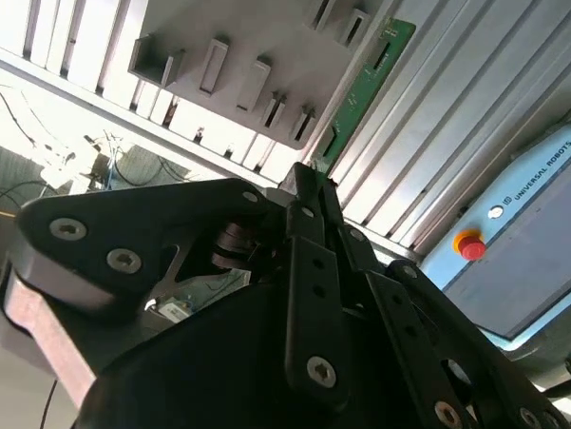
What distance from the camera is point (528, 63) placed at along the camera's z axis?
393 mm

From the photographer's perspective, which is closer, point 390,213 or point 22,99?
point 390,213

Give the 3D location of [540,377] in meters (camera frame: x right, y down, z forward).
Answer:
(1.397, 0.891, 2.051)

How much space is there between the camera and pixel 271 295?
0.09 m

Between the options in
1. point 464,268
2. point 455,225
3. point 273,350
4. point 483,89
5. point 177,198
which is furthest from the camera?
point 464,268

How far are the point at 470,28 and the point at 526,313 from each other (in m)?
0.40

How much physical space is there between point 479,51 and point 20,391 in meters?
1.71

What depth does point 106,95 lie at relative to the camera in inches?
16.47

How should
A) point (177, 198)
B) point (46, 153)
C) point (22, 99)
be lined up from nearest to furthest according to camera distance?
point (177, 198), point (22, 99), point (46, 153)

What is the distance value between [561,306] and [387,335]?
0.59 meters

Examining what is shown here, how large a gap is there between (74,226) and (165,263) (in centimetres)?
2.7

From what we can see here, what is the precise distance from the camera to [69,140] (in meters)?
1.31

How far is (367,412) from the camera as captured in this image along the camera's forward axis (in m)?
0.07

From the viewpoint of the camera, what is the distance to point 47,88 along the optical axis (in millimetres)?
417

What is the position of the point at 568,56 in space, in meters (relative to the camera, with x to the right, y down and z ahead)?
(0.298, -0.166, 0.389)

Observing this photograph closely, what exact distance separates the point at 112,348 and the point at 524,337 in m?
0.65

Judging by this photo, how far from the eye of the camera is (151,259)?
0.08 metres

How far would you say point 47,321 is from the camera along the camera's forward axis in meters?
0.07

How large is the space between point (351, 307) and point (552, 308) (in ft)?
1.87

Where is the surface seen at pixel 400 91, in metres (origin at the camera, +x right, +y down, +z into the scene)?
(0.126, -0.135, 0.411)

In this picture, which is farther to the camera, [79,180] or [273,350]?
[79,180]

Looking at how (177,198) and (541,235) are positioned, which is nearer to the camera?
(177,198)

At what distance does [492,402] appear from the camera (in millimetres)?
87
